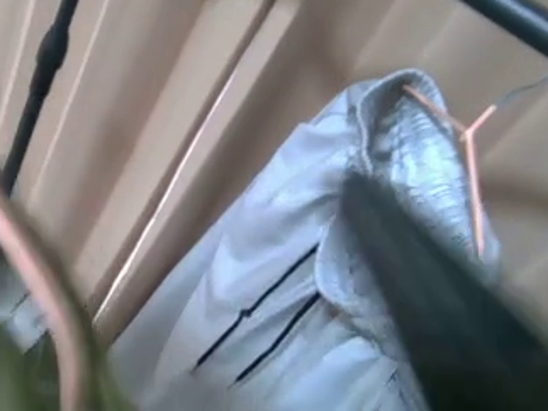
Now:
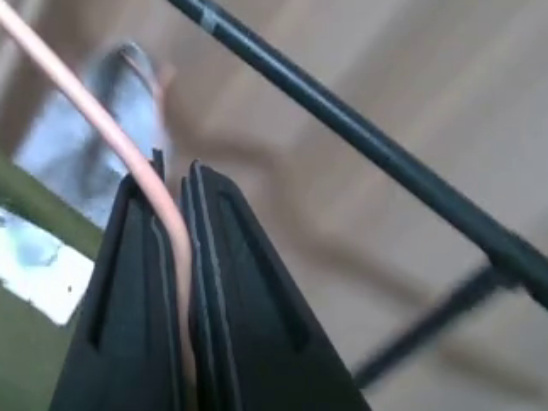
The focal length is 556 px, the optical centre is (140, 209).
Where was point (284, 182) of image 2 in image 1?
out of view
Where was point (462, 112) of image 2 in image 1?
out of view
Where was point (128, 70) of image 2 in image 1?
[407, 104]
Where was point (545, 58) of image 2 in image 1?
out of view
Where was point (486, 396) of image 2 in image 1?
out of view
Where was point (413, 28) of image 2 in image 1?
out of view
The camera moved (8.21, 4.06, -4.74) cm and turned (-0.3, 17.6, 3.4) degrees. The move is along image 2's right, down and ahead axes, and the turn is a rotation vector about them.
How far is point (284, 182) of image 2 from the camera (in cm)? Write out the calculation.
In image 1: out of view, so can't triangulate
Depth ≈ 66.7 cm
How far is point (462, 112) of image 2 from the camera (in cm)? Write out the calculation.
In image 1: out of view, so can't triangulate
Depth ≈ 57.4 cm
